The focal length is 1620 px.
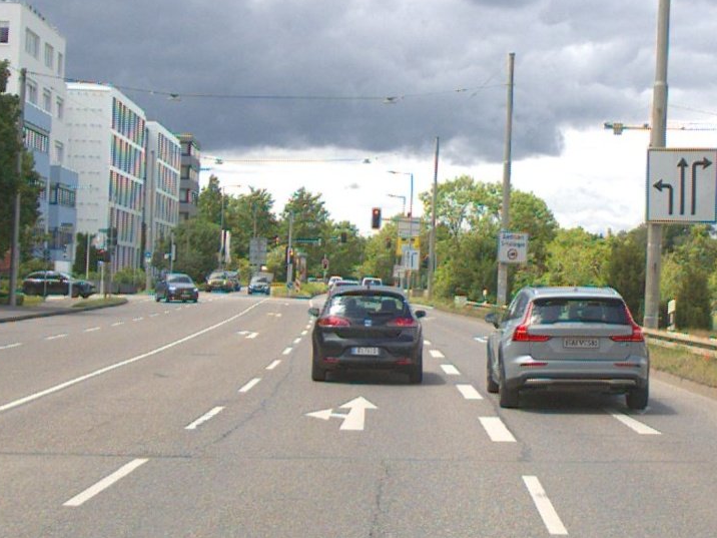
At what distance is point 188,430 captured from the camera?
16810 mm

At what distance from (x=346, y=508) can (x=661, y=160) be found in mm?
23873

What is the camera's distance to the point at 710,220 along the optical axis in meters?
33.5

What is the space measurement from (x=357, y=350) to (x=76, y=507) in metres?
13.3

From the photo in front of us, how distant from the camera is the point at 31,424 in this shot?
673 inches

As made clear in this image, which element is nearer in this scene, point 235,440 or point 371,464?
point 371,464

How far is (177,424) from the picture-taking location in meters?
17.4

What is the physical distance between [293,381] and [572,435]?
8849 mm

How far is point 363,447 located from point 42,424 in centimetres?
391

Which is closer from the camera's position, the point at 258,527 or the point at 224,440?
the point at 258,527

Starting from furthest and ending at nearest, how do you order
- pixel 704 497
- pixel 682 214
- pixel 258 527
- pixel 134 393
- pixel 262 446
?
pixel 682 214
pixel 134 393
pixel 262 446
pixel 704 497
pixel 258 527

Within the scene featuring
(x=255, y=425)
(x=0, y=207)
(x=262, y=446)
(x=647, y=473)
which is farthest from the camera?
(x=0, y=207)

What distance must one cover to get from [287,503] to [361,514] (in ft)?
2.18

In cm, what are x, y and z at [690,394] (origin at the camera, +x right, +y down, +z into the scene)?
(477, 171, 2303)

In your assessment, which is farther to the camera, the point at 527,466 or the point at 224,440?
the point at 224,440

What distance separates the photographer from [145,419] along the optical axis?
18037mm

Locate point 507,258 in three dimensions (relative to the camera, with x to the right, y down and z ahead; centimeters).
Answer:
(626, -39, 6779)

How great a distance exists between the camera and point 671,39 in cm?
3390

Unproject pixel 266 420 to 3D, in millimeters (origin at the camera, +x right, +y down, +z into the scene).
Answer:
(-1029, 1620, 18230)

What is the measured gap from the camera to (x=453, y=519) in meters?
10.6

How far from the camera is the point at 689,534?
1010 cm

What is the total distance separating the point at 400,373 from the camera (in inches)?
968

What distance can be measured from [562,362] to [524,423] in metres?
1.37
